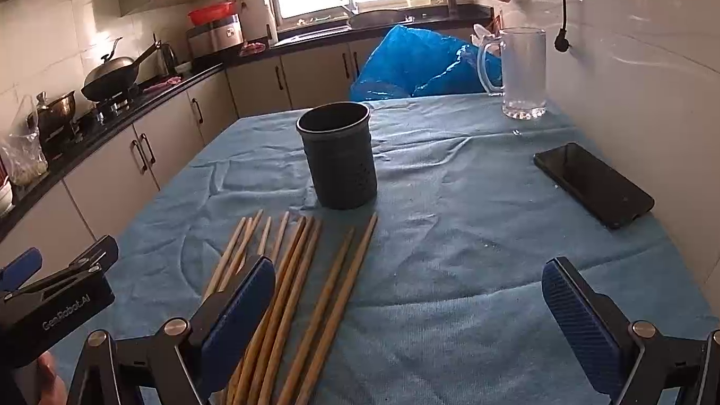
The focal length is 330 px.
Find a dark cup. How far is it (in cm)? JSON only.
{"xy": [335, 176], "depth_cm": 34.2}
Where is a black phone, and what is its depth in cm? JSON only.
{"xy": [613, 198], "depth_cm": 30.7}
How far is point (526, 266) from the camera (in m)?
0.261
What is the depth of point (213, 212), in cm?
38.0
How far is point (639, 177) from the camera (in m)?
0.467
